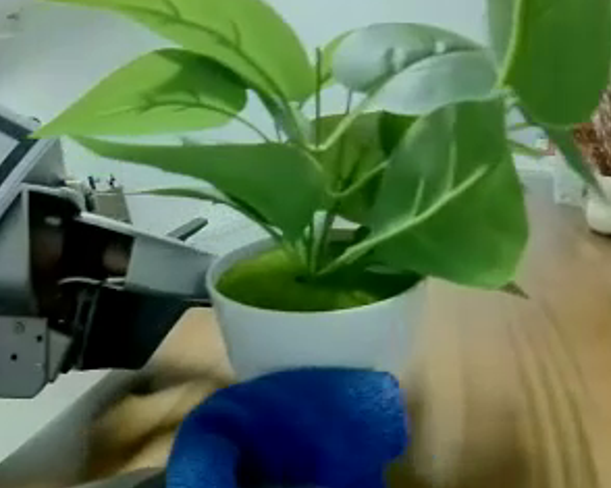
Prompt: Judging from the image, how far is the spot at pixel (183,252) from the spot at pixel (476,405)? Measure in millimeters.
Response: Just about 184 millimeters.

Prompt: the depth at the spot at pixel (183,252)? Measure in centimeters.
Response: Approximately 15.7 centimeters.

